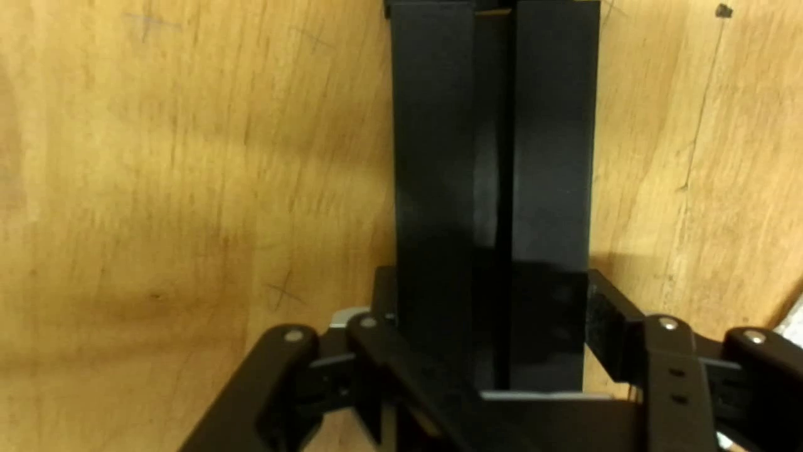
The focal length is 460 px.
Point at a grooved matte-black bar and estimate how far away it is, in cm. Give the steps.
Position in the image: (556, 22)
Endpoints: (513, 194), (589, 195)
Size in the image = √((589 - 513)² + (195 - 194)²) = 76 px
Physical size ≈ 2.3 cm
Depth = focal length × physical size / size in the image = 460 × 2.3 / 76 = 13.9 cm
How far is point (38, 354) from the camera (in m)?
0.162
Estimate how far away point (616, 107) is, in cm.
16.3
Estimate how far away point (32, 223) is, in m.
0.156
